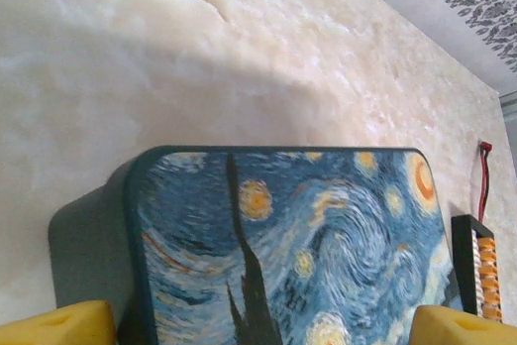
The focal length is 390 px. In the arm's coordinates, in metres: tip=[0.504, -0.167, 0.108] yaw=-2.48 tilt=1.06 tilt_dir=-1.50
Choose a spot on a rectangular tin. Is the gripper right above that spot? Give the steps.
Rectangular tin: at (286, 267)
Spot straight below the gripper: (232, 323)
Gap right in the image ≈ 0.020 m
Gap up in the image ≈ 0.016 m
Image right, in the arm's axes = (cos(yaw), sin(yaw)) = (cos(-2.48), sin(-2.48)) = (-0.789, -0.614)
Image up, in the arm's axes = (-sin(yaw), cos(yaw)) = (0.614, -0.789)
Move = gap right × image right + gap up × image up = 0.020 × (-0.789, -0.614) + 0.016 × (0.614, -0.789) = (-0.006, -0.025) m
New position = tip + move = (0.504, -0.167) + (-0.006, -0.025) = (0.498, -0.192) m
Distance to move = √((-0.006)² + (-0.025)²) = 0.026 m
Lined up (within 0.02 m)? 0.026 ≥ 0.02, so no
